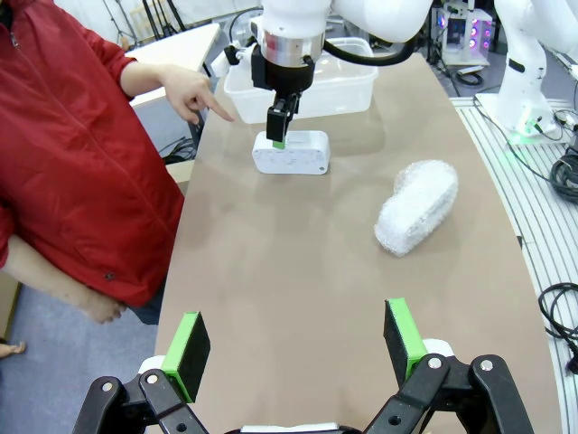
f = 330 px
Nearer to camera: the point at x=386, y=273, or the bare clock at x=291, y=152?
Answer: the point at x=386, y=273
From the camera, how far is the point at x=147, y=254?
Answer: roughly 63.6 cm
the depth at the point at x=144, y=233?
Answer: roughly 61.8 cm
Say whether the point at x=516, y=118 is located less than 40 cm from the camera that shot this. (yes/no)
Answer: no
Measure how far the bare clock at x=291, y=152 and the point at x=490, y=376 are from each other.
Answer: roughly 52.0 cm
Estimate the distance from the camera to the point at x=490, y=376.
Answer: roughly 7.9 cm
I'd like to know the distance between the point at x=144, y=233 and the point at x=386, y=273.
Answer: roughly 46.2 cm
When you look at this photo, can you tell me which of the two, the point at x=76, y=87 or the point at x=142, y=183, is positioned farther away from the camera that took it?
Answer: the point at x=142, y=183
